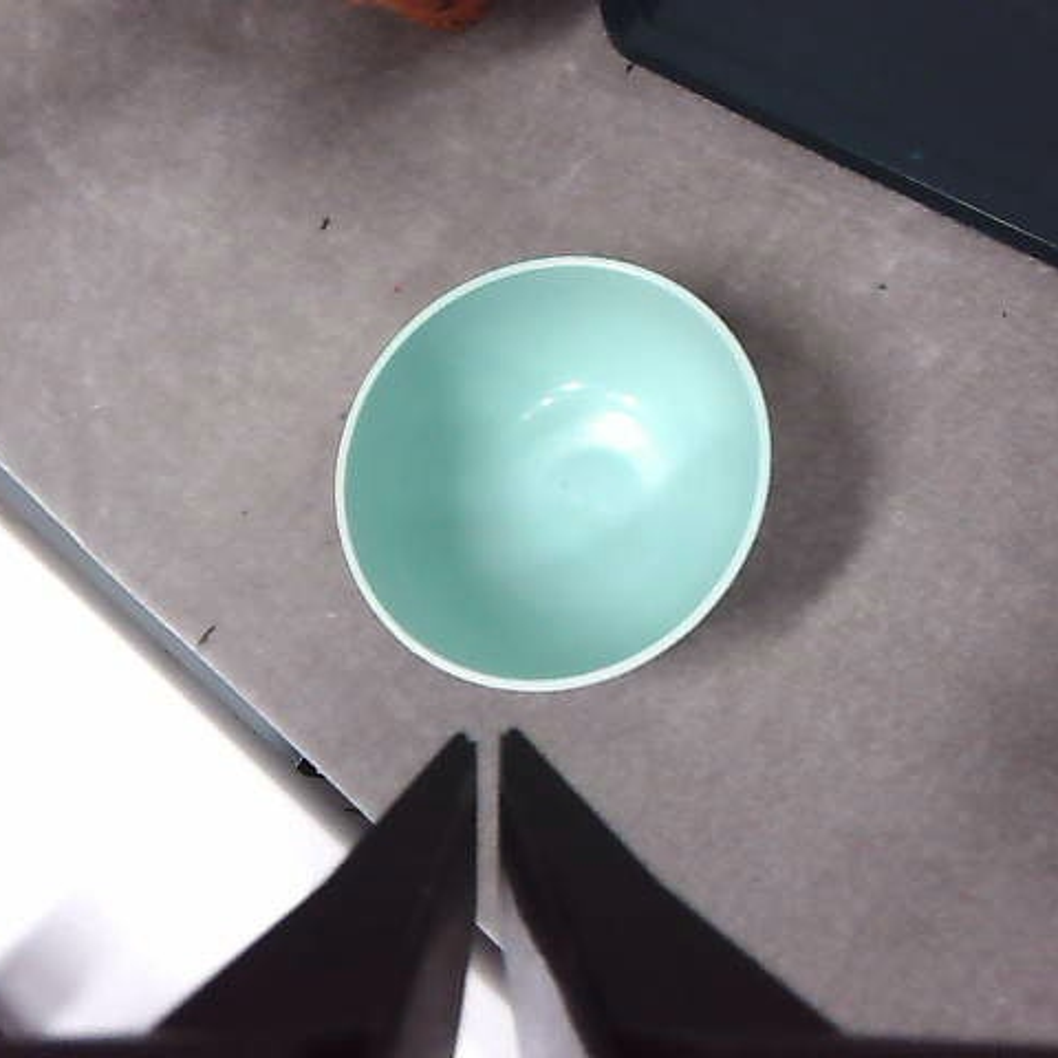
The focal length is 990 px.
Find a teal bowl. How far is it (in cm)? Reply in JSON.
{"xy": [556, 450], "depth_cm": 32.5}
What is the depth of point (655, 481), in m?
0.312
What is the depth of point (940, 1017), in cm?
25.5
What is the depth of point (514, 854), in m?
0.101
